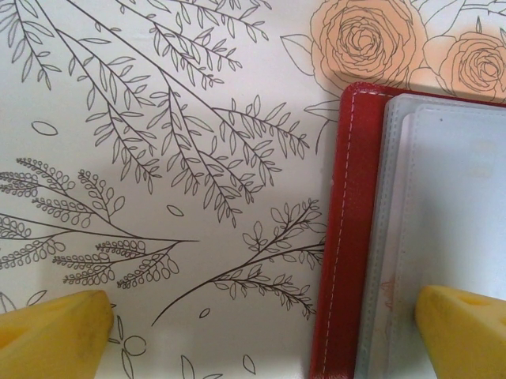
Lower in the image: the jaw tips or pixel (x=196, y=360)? Pixel (x=196, y=360).
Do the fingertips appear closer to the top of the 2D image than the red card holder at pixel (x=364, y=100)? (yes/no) No.
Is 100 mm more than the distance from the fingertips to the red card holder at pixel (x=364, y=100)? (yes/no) Yes.
